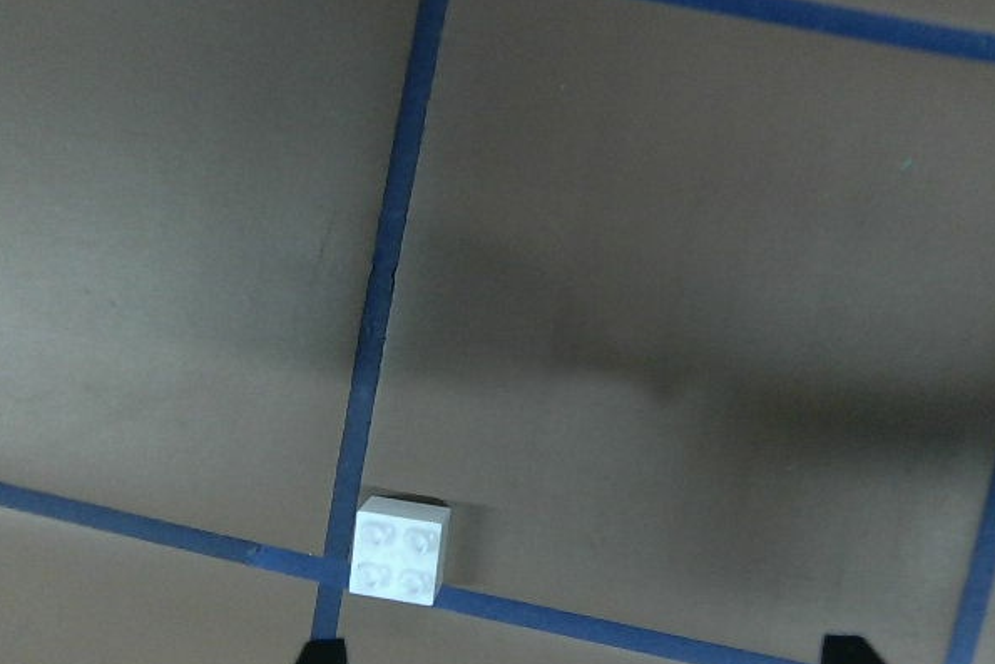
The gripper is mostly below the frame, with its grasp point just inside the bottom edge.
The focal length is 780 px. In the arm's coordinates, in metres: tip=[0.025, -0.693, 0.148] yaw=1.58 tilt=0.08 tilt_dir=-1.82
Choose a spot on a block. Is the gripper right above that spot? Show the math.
Block: at (398, 542)
Going straight down, the gripper lands at: (590, 487)
Offset right in the picture ≈ -0.071 m
Offset up in the picture ≈ -0.016 m
Picture right, in the arm's axes = (cos(yaw), sin(yaw)) = (cos(1.58), sin(1.58)) = (-0.009, 1.000)
Picture up, in the arm's axes = (-sin(yaw), cos(yaw)) = (-1.000, -0.009)
Move = offset right × picture right + offset up × picture up = -0.071 × (-0.009, 1.000) + (-0.016) × (-1.000, -0.009) = (0.017, -0.071) m
Target = tip + move = (0.025, -0.693) + (0.017, -0.071) = (0.042, -0.764) m
Length of the move = √(0.017² + (-0.071)²) = 0.073 m
Lined up (within 0.02 m)? 0.073 ≥ 0.02, so no
